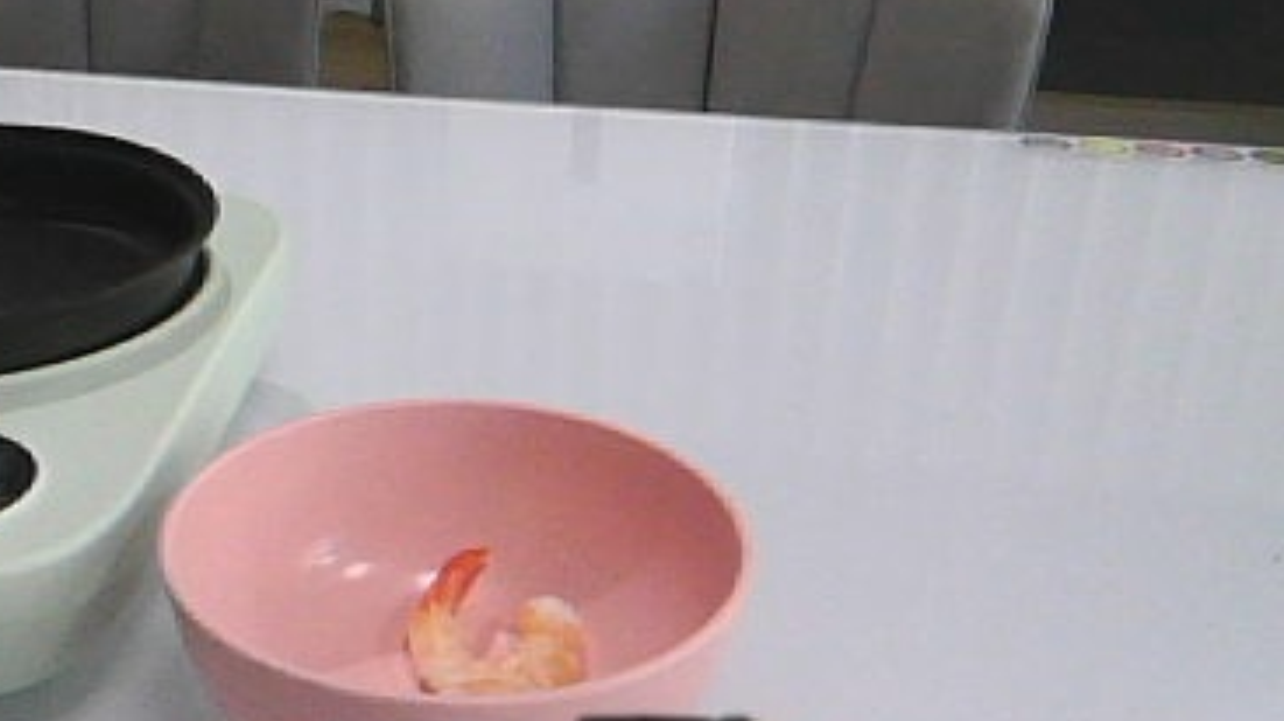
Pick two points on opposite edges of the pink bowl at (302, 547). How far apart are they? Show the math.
Real size ~ 12.1 cm
Edges: (162, 550), (722, 639)
Size in the image = sqrt((722 - 162)**2 + (639 - 550)**2) = 567 px
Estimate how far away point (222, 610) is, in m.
0.384
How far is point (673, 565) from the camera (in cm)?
41.4
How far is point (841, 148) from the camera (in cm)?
84.7
